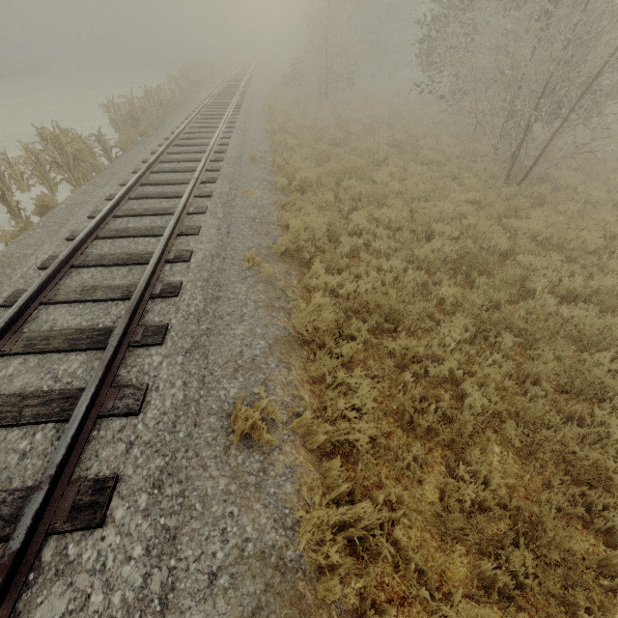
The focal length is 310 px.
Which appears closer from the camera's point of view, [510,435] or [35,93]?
[510,435]

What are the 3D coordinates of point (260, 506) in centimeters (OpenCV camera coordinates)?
(-44, 178, 278)

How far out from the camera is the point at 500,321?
15.6 feet

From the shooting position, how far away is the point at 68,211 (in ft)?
24.2

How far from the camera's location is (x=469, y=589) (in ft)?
9.11

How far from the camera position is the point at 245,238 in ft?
21.2

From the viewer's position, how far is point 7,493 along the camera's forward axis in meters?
2.64

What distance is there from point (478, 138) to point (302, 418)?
615 inches

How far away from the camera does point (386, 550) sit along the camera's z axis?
108 inches

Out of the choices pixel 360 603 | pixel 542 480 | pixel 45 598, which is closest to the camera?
pixel 45 598

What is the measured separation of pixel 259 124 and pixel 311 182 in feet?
26.1

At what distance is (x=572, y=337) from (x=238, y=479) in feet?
17.9

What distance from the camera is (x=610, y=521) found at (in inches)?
114

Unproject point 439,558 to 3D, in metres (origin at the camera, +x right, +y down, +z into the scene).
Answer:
(1.25, 2.38, 2.94)

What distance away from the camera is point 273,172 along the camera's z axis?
9.85m

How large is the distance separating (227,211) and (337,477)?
615 centimetres

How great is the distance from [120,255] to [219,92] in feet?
74.1

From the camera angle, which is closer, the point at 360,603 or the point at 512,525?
the point at 360,603

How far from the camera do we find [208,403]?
3549mm

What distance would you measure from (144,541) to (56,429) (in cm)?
155

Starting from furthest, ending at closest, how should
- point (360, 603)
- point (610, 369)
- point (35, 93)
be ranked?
point (35, 93) → point (610, 369) → point (360, 603)

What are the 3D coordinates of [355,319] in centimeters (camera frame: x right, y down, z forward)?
(82, 18, 543)
